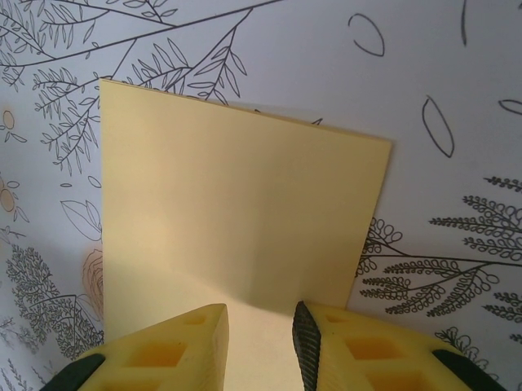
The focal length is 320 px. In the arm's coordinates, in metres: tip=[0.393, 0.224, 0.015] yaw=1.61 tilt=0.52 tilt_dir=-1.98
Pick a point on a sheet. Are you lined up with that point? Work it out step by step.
Sheet: pixel (245, 204)
Where the gripper would land: (272, 310)
Gap right in the picture ~ -0.008 m
Gap up in the picture ~ 0.032 m
Picture right, in the arm's axes = (cos(yaw), sin(yaw)) = (cos(1.61), sin(1.61)) = (-0.039, 0.999)
Picture up, in the arm's axes = (-sin(yaw), cos(yaw)) = (-0.999, -0.039)
Move = gap right * picture right + gap up * picture up = -0.008 * (-0.039, 0.999) + 0.032 * (-0.999, -0.039) = (-0.032, -0.009) m
Goal = tip + move = (0.393, 0.224) + (-0.032, -0.009) = (0.361, 0.215) m
Length of the move = sqrt((-0.032)**2 + (-0.009)**2) = 0.033 m
Lined up (within 0.02 m)? 0.033 >= 0.02, so no
